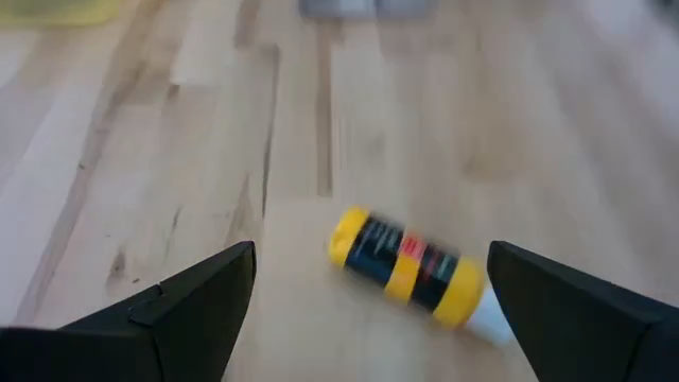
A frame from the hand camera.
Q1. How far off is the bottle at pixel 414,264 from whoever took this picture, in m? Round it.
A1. ~0.17 m

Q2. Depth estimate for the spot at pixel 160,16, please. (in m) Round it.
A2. ~0.33 m

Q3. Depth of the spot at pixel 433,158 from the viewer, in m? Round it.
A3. ~0.25 m

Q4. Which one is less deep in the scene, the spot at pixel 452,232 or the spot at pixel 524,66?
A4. the spot at pixel 452,232

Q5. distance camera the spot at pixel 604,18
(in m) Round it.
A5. ~0.34 m

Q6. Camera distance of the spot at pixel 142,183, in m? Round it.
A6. ~0.23 m

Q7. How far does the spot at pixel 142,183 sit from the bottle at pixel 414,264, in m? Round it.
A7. ~0.19 m

